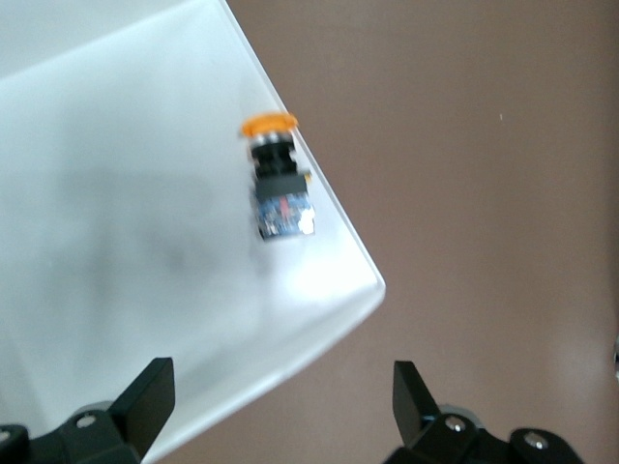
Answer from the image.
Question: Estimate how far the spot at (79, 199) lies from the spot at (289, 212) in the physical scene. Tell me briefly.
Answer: About 17.0 centimetres.

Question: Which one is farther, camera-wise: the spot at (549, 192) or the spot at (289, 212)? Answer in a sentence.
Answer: The spot at (549, 192), it's more distant.

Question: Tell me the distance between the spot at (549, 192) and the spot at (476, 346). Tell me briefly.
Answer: 21.4 centimetres or so.

